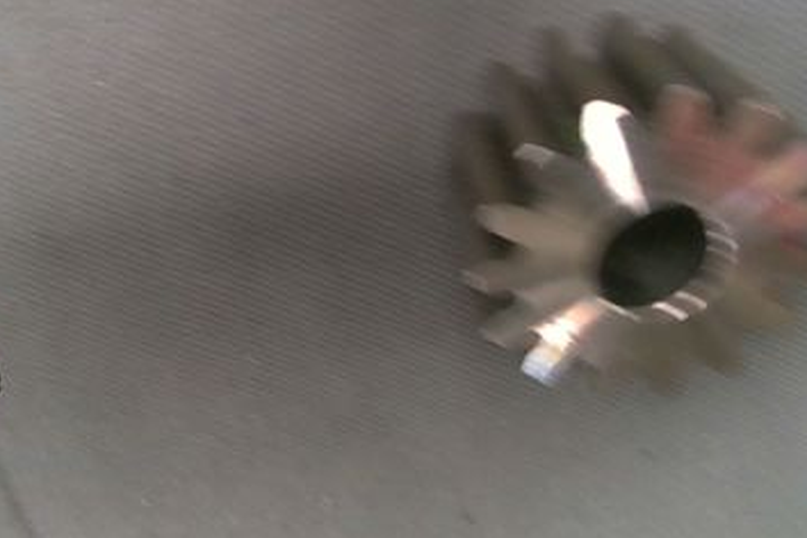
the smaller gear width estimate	1.7 in
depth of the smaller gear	4.1 in
